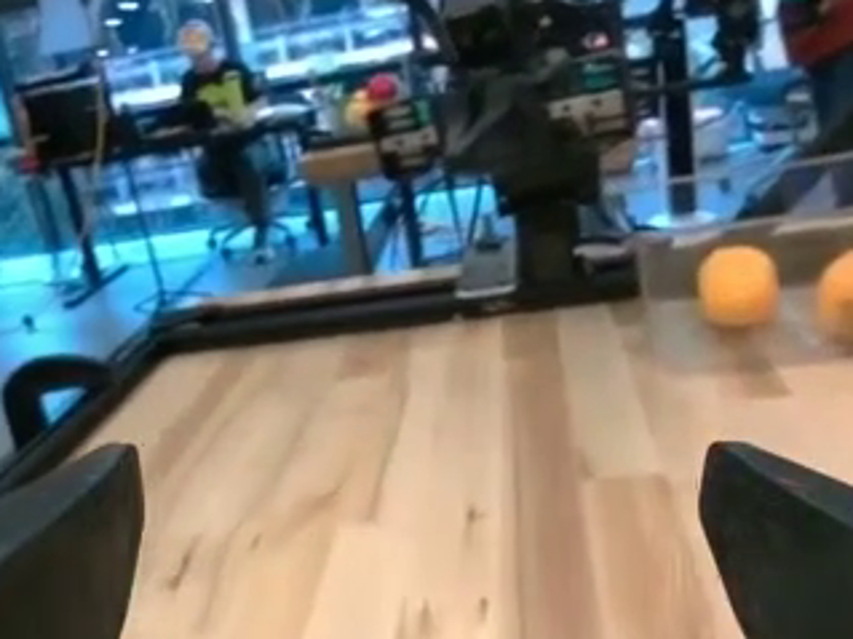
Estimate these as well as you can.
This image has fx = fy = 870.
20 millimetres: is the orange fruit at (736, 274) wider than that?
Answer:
Yes
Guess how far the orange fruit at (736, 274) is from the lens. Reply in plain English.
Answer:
The z-distance from the camera to the orange fruit at (736, 274) is 556 millimetres.
